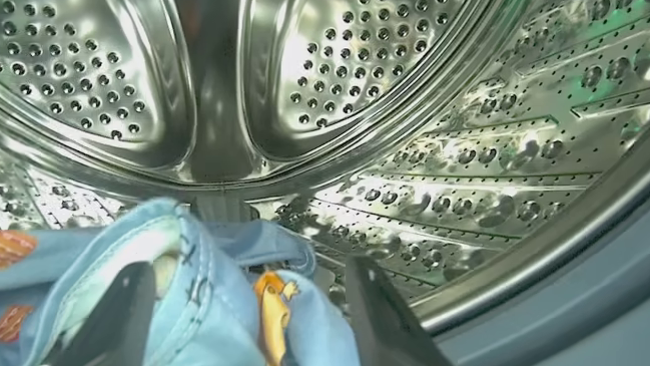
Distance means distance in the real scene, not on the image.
Question: Distance between the spot at pixel (608, 16) and the spot at pixel (183, 233) please
Roughly is fine.
Answer: About 29 cm apart.

Question: the depth at the spot at pixel (556, 293)? Roughly is fine.
Answer: 16 cm from the camera.

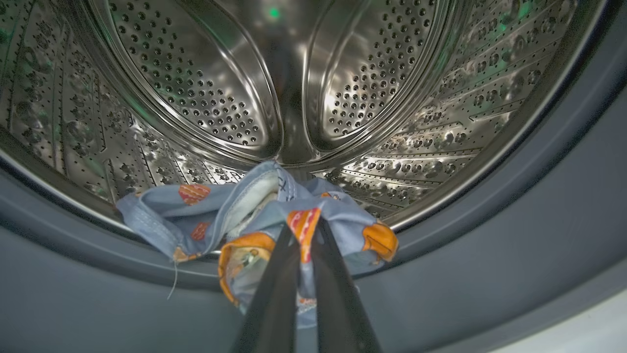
Question: Distance between the spot at pixel (482, 242) and the steel drum at (196, 88) please
Roughly is fine.
Answer: About 41 cm apart.

Question: the depth at the spot at pixel (441, 87)? Roughly is fine.
Answer: 34 cm from the camera.

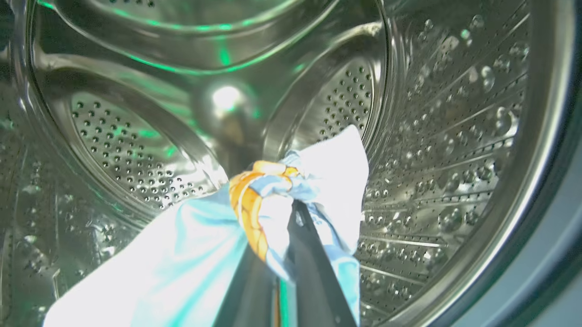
Question: Distance between the steel drum at (137, 149) and the spot at pixel (78, 183) please
Roughly is fine.
Answer: About 9 cm apart.

Question: the depth at the spot at pixel (437, 145)? Roughly is fine.
Answer: 26 cm from the camera.

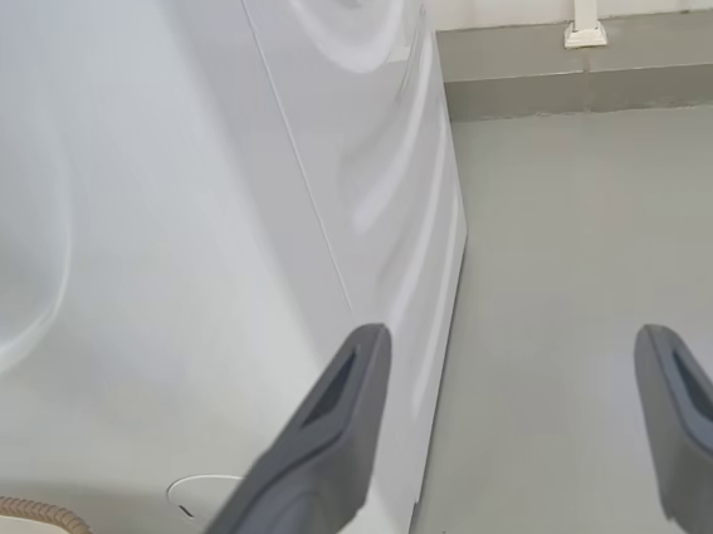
Question: Distance between the spot at pixel (281, 348) and the spot at pixel (567, 72) please
Roughly is fine.
Answer: About 75 cm apart.

Question: the depth at the spot at pixel (584, 520)? Roughly is fine.
Answer: 46 cm from the camera.

